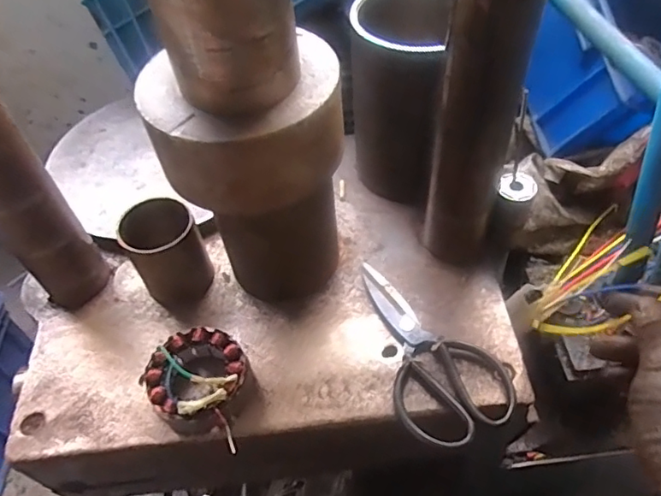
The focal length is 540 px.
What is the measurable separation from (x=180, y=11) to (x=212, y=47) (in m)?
0.026

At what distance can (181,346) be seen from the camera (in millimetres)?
479

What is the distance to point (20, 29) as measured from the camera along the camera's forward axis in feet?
3.200

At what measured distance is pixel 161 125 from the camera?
0.379 metres

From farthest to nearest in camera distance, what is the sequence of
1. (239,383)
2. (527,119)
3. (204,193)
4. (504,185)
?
1. (527,119)
2. (504,185)
3. (239,383)
4. (204,193)

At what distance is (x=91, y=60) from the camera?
3.566 feet

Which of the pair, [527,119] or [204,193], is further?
[527,119]

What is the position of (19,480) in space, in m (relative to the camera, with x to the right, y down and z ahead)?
(-0.517, 0.387, 0.887)

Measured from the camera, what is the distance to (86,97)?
1.118 m

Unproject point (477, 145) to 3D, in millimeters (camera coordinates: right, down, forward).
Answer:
(121, -83, 448)

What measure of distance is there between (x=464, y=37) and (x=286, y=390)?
0.319m

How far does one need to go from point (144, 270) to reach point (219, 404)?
6.44 inches

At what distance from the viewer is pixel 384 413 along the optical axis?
18.12 inches

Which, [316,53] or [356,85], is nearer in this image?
[316,53]

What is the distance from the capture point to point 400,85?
21.34 inches

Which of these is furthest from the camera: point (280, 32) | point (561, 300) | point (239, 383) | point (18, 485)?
point (18, 485)

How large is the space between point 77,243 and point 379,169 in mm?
324

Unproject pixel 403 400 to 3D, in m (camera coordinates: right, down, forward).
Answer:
(0.064, 0.134, 0.461)

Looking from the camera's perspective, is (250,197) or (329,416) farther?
(329,416)

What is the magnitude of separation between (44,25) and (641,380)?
3.507 ft

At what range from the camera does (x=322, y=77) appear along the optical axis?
400mm

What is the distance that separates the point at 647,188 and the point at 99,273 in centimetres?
54.5

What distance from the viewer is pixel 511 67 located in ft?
1.321
